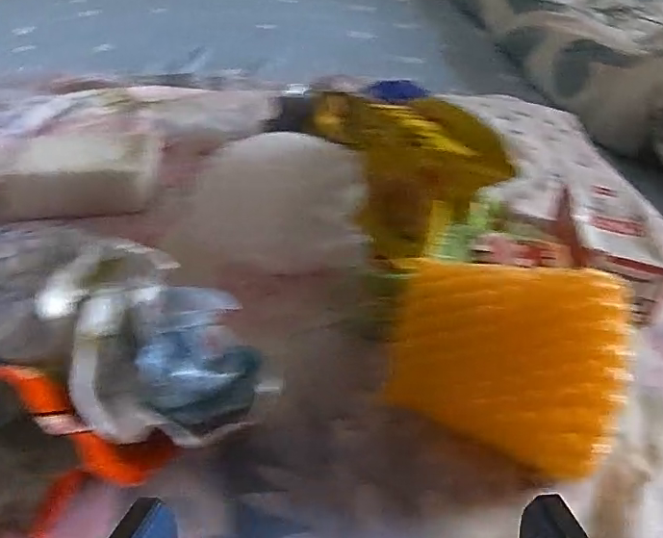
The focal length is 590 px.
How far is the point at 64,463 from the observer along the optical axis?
0.471 feet

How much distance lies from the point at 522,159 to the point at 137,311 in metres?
0.298

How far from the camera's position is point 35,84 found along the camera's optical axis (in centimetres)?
61.5

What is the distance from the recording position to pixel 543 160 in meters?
0.394

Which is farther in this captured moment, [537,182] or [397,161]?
[537,182]

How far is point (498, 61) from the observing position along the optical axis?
0.895 m

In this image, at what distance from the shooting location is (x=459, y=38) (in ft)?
3.237

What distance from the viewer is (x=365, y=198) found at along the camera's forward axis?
243 mm

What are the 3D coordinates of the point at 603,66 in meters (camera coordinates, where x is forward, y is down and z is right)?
(0.645, -0.257, 0.328)

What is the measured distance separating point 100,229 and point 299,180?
11.4 centimetres

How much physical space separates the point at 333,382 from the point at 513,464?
2.80 inches

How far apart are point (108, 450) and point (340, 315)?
11.6 centimetres

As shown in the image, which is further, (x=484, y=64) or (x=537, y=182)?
(x=484, y=64)

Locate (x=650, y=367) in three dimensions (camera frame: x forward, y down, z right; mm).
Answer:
(233, 40, 141)

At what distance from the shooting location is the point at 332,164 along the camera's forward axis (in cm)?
24.1

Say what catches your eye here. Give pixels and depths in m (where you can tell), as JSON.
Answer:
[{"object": "orange foam net", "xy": [507, 371]}, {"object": "crumpled silver-blue wrapper", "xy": [152, 354], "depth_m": 0.165}, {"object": "red-white carton", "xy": [611, 238], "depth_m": 0.264}]

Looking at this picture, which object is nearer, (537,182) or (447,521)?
(447,521)

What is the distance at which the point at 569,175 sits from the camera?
378 mm
